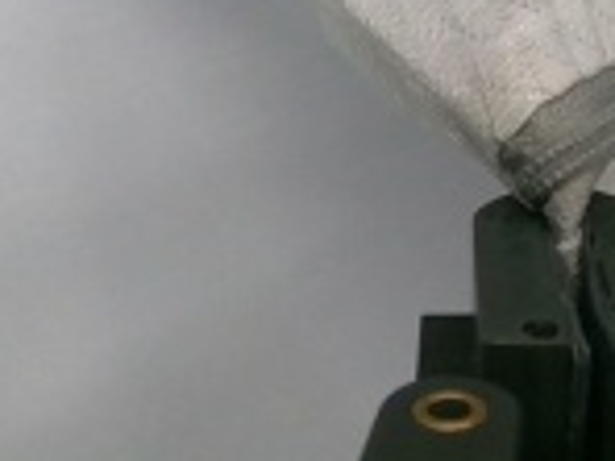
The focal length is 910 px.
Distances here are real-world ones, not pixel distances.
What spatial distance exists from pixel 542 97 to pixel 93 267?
10.5 centimetres

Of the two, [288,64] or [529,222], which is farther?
[288,64]

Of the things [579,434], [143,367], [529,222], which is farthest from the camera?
[143,367]

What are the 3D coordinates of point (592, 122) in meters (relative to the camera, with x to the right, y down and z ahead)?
(0.036, -0.014, 0.109)

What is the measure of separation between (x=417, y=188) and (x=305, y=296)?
3.6cm

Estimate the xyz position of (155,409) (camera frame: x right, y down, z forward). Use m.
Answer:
(-0.026, 0.031, 0.165)

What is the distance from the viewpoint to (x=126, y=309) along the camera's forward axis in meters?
0.177

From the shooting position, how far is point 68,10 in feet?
0.734

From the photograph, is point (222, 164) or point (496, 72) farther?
point (222, 164)

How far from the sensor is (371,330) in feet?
0.573

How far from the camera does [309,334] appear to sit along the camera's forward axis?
0.174 m

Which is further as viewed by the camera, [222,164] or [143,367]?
[222,164]

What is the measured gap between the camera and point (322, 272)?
182 millimetres

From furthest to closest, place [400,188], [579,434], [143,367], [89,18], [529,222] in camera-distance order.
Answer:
[89,18], [400,188], [143,367], [529,222], [579,434]

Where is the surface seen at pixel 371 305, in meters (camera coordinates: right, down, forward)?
(0.013, 0.015, 0.178)

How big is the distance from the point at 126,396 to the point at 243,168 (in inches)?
2.18

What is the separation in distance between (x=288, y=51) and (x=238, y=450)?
100 mm

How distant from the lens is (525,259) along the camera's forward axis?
0.091 meters

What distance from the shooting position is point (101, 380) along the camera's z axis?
0.168m

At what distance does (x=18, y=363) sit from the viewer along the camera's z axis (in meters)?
0.170

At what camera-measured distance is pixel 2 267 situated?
0.181m

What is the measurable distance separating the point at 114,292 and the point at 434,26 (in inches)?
3.45
